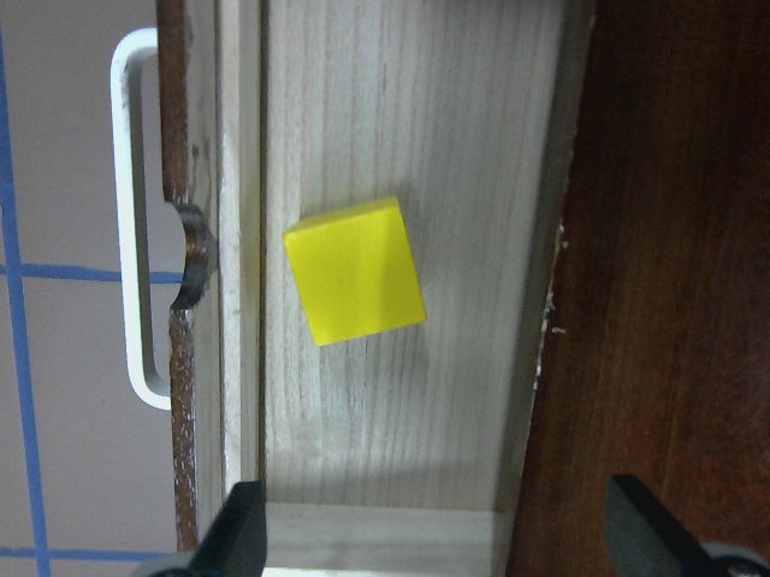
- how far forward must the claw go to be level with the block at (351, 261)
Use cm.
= 7.6
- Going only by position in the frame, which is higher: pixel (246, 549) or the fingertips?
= the fingertips
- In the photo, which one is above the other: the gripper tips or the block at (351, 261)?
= the block at (351, 261)
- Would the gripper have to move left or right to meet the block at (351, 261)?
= left
